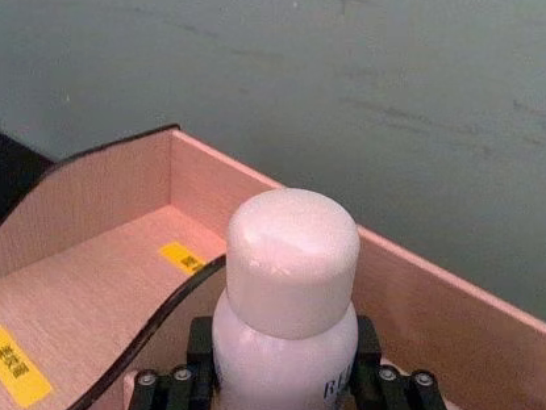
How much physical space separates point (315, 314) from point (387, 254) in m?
0.12

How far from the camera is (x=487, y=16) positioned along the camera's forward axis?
10.16 inches

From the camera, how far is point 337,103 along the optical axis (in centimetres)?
32.7

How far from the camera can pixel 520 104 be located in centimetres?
26.8

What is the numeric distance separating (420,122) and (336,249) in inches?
7.84

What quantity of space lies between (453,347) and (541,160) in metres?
0.11

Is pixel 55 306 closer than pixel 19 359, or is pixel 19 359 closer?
pixel 19 359

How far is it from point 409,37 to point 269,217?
0.20 m

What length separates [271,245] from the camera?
12.5 cm

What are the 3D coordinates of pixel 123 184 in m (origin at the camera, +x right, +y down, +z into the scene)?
(-0.089, -0.012, 0.304)

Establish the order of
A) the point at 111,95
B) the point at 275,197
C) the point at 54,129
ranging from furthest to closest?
the point at 54,129 > the point at 111,95 > the point at 275,197

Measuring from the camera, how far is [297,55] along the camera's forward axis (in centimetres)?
32.8

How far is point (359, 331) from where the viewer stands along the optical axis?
0.510ft

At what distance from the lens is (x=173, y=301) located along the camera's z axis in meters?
0.21

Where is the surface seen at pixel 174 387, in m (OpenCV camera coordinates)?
(-0.026, 0.048, 0.138)

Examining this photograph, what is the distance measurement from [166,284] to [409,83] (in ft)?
0.58

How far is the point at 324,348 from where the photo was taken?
13.7 centimetres

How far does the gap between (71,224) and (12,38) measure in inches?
12.33

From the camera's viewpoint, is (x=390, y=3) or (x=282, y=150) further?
(x=282, y=150)

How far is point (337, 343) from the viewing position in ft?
0.46

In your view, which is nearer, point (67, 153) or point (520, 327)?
point (520, 327)

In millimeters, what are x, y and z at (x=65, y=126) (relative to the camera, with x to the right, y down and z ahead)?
(-209, -79, 509)

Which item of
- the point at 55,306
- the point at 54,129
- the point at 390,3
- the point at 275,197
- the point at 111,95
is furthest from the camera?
the point at 54,129
